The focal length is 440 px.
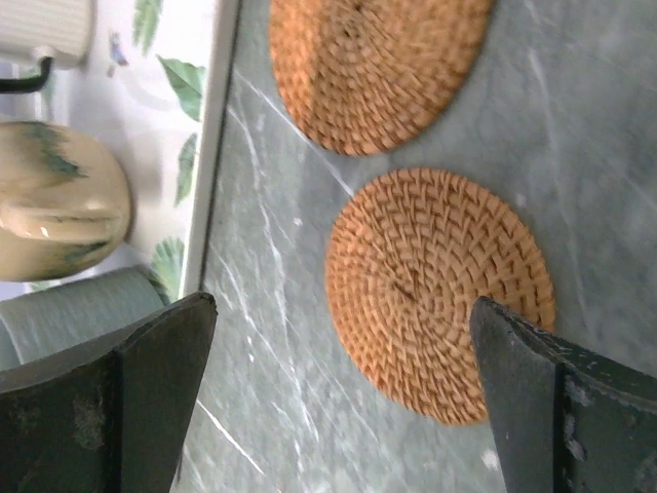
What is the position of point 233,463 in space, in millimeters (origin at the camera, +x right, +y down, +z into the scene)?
(-62, 143, 294)

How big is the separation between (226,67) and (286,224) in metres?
0.089

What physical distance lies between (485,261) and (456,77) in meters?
0.063

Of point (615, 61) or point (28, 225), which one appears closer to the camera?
point (615, 61)

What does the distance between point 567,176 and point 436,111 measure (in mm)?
50

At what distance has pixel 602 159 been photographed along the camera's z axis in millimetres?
123

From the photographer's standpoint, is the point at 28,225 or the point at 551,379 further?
the point at 28,225

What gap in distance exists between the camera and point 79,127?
1.207 feet

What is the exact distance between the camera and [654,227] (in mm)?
117

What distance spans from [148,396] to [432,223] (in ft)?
0.349

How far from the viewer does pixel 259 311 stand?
24.9 cm

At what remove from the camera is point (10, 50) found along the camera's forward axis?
300 millimetres

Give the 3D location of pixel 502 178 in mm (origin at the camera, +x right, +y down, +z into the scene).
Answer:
(58, -23, 145)

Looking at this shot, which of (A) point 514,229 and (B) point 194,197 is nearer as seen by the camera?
(A) point 514,229

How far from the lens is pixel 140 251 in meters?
0.324

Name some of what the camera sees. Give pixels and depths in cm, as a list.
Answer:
- woven rattan coaster (438, 293): 16.1 cm

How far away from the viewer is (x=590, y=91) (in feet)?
0.403

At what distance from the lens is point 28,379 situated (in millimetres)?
79
